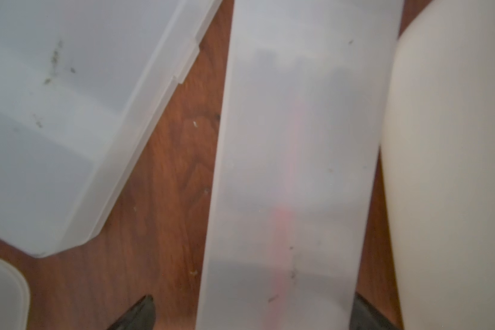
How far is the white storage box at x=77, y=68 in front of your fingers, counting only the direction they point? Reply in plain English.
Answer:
3.1 centimetres.
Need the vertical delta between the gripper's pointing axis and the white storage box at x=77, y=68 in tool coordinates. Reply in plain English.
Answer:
9.1 centimetres up.
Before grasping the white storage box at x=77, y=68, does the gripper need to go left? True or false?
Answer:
true
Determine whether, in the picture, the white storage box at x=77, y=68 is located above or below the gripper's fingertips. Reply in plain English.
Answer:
The white storage box at x=77, y=68 appears above the gripper's fingertips in the picture.
